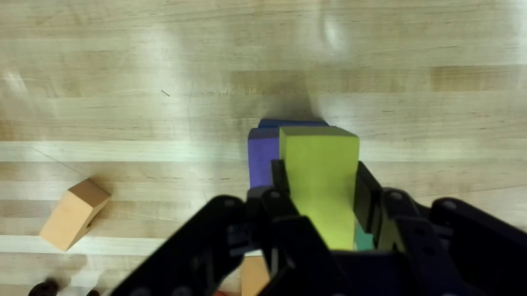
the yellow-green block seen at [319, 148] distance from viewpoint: 15.2 centimeters.
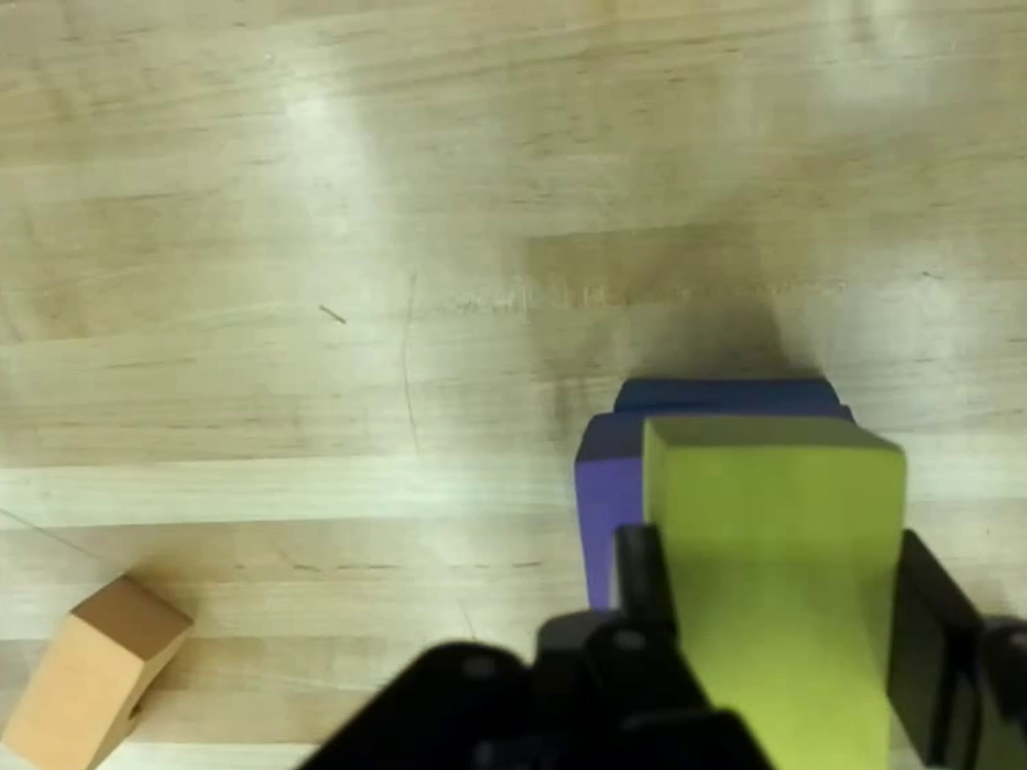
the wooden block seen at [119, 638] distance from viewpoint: 39.4 centimeters.
